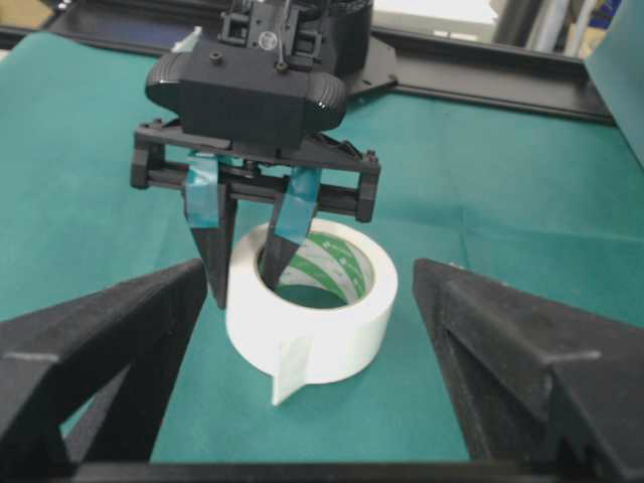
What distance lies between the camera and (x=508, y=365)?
0.329 ft

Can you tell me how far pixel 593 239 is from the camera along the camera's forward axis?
1.862ft

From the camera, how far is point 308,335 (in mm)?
350

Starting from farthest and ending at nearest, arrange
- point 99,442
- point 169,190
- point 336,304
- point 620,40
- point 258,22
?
point 620,40 → point 169,190 → point 336,304 → point 258,22 → point 99,442

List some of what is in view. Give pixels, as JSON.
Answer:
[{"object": "duct tape", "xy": [313, 303]}]

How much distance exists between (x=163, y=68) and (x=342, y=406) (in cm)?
21.8

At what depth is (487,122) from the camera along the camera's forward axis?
714mm

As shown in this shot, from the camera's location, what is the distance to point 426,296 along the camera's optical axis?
0.491ft

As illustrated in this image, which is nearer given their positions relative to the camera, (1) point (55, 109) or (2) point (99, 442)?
(2) point (99, 442)

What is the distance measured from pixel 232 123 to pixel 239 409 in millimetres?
171

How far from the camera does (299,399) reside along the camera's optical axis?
1.290 ft

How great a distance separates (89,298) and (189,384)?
283 mm

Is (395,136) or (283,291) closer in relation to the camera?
(283,291)

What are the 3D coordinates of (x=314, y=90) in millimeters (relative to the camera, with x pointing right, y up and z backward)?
(-2, 74, -303)

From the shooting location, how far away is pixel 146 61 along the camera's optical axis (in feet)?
2.336

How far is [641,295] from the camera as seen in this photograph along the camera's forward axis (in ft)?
1.696

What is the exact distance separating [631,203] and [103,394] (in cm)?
60.8

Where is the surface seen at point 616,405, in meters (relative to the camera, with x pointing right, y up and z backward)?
(0.036, -0.019, -0.079)
